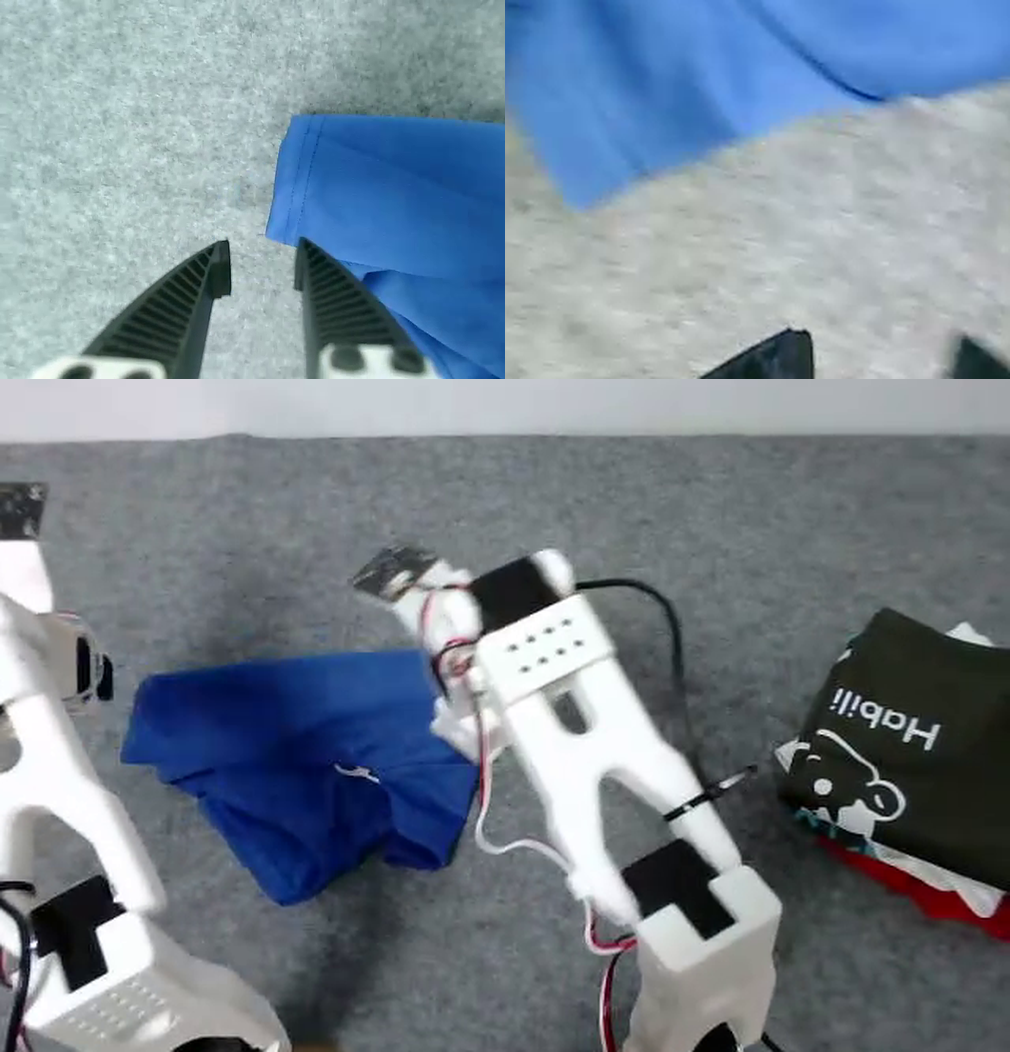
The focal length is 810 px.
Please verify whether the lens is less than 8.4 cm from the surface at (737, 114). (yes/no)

no

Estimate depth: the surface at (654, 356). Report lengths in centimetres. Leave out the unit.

22.7

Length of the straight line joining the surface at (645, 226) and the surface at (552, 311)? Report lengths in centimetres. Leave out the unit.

3.7

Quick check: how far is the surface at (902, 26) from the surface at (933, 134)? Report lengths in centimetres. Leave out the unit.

2.7

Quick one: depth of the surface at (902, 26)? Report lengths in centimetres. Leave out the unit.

18.5

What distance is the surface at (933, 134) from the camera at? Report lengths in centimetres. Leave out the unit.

19.4

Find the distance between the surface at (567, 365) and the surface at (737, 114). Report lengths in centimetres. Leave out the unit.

8.8

